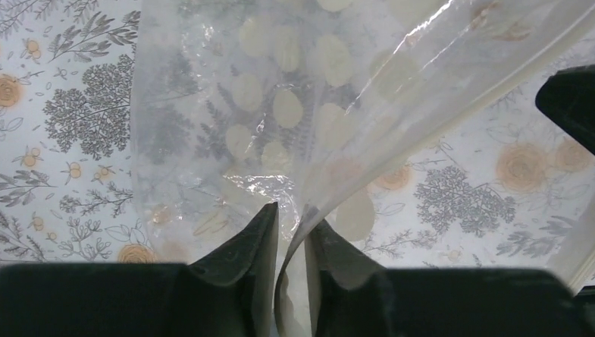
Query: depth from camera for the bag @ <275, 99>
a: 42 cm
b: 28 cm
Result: b
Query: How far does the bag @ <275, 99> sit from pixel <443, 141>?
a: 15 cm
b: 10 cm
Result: a
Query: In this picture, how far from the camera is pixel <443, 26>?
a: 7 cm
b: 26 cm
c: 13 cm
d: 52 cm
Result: b
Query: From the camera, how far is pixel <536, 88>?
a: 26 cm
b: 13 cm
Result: a
